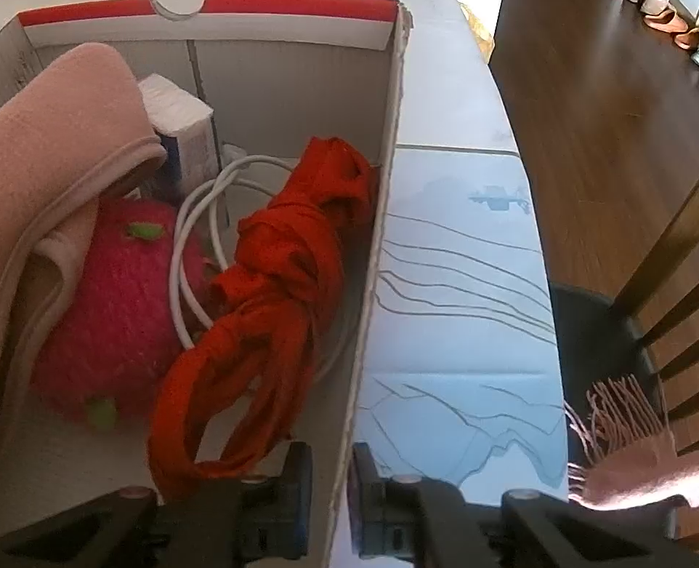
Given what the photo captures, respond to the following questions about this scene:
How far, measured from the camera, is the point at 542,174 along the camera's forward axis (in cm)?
132.9

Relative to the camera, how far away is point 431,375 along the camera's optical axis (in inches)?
9.22

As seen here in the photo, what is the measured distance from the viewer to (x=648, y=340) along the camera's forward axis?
594 mm

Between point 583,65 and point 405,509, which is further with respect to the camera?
point 583,65

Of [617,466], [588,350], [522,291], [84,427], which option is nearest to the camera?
[84,427]

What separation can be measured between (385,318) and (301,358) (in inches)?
3.13

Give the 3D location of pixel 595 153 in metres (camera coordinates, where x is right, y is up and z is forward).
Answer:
(0.692, 0.377, 1.387)

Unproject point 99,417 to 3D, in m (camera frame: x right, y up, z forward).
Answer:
(-0.093, -0.048, 0.181)

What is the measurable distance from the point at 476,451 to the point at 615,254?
1.14 meters

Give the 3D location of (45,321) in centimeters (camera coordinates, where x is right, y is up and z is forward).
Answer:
(-10.6, -1.1, 16.7)

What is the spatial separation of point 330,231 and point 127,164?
0.08 metres

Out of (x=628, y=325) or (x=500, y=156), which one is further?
(x=628, y=325)

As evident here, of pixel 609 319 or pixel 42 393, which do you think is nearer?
pixel 42 393

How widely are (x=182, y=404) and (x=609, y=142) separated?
1.58 m

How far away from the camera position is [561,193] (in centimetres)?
129.3

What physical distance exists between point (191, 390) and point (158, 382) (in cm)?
5.7

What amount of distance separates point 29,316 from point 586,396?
54.6cm

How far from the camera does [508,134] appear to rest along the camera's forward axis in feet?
1.07

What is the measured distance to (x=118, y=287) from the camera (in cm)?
17.8

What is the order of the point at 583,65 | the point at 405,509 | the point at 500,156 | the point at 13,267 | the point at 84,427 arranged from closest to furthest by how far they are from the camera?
the point at 405,509, the point at 13,267, the point at 84,427, the point at 500,156, the point at 583,65

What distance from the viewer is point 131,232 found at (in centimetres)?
18.7

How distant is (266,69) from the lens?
250 mm

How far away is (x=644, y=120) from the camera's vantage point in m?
1.50
